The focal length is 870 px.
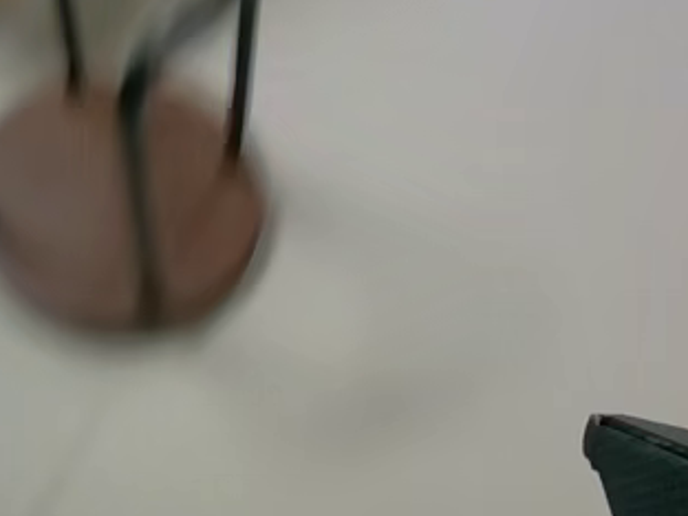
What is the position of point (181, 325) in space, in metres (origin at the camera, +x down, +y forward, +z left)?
(0.022, 0.286, 0.054)

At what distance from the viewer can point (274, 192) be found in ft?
1.035

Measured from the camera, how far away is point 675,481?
9.1 cm

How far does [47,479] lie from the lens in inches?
9.96

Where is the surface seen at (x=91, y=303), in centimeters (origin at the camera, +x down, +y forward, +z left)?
(1.4, 27.5, 8.2)

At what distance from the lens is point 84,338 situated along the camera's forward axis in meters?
0.278

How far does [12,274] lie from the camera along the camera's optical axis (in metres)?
0.276

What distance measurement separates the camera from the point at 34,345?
0.273m

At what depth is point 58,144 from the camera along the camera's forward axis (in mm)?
301

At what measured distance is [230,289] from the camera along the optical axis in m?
0.295

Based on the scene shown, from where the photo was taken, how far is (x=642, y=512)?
97 millimetres
